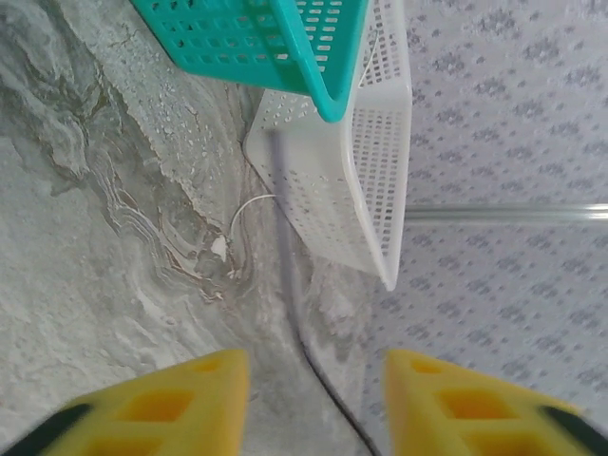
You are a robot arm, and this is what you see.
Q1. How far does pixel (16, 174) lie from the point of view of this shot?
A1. 15.3 centimeters.

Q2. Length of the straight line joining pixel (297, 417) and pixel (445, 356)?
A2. 47.4 centimeters.

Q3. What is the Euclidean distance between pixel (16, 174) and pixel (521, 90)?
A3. 69.1 centimeters.

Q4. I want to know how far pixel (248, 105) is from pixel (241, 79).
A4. 10.6 centimeters.

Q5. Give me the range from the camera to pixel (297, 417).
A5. 43.7 centimeters.

